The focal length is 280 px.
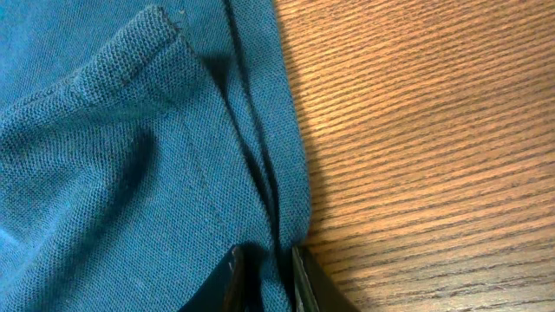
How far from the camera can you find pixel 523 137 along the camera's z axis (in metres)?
0.090

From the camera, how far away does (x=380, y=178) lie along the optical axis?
0.097 meters

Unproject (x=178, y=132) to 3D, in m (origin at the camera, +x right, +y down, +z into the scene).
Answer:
(-0.037, -0.009, 0.108)

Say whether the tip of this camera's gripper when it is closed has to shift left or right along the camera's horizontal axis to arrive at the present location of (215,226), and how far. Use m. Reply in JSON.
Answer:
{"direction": "left", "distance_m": 0.021}

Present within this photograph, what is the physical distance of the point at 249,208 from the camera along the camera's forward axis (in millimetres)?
98

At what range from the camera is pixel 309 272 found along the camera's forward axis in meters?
0.071

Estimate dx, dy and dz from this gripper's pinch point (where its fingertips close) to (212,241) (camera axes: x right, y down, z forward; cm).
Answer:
(-2.2, -0.4, 0.6)

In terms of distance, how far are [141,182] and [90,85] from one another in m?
0.039

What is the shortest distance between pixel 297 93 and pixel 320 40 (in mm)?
22

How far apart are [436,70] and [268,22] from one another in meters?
0.064

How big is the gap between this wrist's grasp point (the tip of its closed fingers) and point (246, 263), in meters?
0.010

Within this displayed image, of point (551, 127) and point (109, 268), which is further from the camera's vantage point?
point (109, 268)

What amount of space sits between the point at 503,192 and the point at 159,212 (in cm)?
11.9

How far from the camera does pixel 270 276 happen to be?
9.5 cm

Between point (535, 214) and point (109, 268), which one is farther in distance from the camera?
point (109, 268)

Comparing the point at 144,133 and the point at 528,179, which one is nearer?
the point at 528,179

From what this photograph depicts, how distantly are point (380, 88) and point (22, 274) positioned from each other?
151 millimetres

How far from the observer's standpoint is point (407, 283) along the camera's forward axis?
9.2 centimetres

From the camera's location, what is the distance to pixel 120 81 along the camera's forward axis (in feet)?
0.313

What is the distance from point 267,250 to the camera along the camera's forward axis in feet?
0.314

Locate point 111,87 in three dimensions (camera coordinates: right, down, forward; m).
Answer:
(-0.056, -0.023, 0.096)

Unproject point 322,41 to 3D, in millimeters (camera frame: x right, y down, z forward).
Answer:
(18, -43, 106)

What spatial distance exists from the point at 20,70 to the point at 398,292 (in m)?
0.185

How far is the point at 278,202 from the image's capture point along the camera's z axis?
0.100 meters
